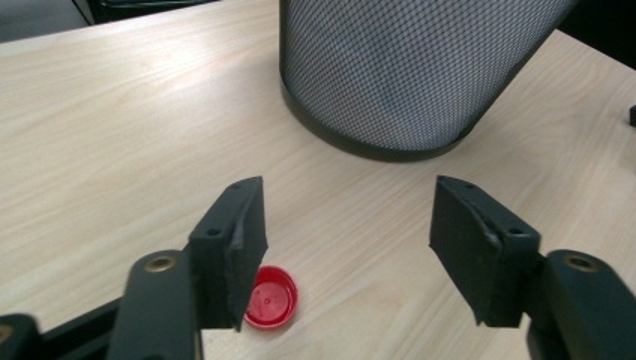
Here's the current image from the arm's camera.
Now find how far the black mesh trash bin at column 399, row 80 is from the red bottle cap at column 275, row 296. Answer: 15.1 cm.
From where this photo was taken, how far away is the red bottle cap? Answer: 18.1 cm.
